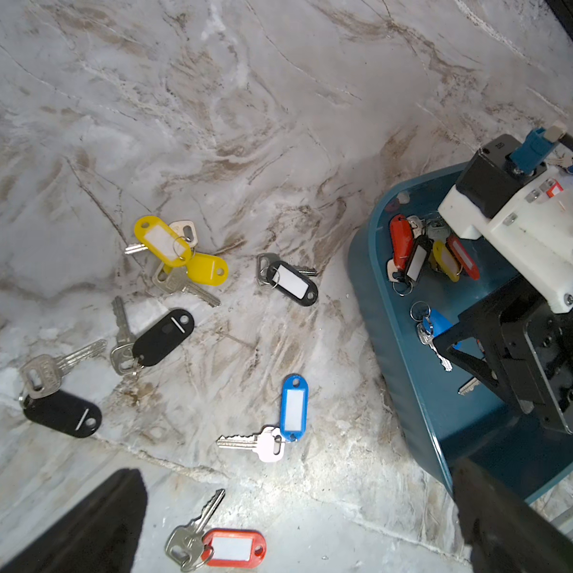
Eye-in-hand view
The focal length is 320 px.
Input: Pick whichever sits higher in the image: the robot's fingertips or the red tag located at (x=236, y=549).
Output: the robot's fingertips
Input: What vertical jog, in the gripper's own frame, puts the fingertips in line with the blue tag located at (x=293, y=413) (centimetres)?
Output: 10.5 cm down
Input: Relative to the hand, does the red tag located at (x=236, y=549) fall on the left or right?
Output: left
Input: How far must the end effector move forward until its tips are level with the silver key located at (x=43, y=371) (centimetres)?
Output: 11.2 cm
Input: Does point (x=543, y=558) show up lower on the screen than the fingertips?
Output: yes
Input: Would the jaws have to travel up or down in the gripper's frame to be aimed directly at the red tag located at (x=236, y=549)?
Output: down
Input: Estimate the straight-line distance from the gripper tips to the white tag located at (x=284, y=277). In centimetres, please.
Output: 18.7 cm
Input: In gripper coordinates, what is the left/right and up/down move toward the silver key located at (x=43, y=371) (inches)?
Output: 6.8 in left, 2.0 in down
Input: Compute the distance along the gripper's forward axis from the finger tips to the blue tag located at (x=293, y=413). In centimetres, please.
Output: 13.1 cm
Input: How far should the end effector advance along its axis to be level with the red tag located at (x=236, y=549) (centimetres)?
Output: 7.3 cm
